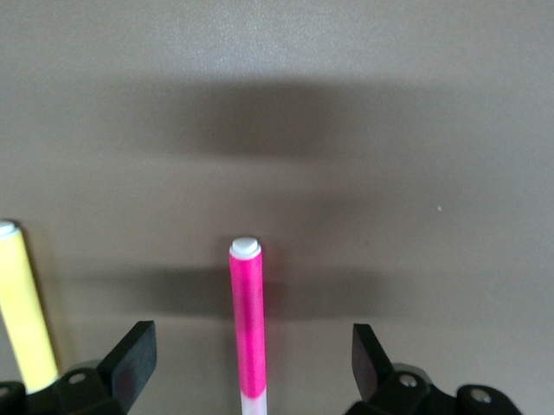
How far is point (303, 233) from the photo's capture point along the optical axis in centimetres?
17.0

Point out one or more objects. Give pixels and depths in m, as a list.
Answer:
- magenta pen [248,320]: 0.176 m
- yellow pen [23,311]: 0.174 m

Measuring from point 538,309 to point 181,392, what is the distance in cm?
21.5

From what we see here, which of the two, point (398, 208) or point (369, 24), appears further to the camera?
point (398, 208)

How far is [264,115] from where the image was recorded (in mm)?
150

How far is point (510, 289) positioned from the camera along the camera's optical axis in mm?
183

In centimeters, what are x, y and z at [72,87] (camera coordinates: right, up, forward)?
(-9.0, 5.3, 14.5)

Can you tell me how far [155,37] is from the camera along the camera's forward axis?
0.139 meters

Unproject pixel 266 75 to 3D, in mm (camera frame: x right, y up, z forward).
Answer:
(-6, 58, 144)

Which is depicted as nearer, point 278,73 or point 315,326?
point 278,73

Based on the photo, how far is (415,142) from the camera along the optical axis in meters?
0.155

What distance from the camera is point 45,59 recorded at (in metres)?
0.141

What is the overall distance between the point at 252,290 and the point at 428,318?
103 mm

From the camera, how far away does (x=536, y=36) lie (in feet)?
0.460

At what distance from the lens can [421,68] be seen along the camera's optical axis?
14.4 centimetres

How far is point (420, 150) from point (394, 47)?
4.7cm

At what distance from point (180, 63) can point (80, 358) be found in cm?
17.6

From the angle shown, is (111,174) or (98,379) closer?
(98,379)
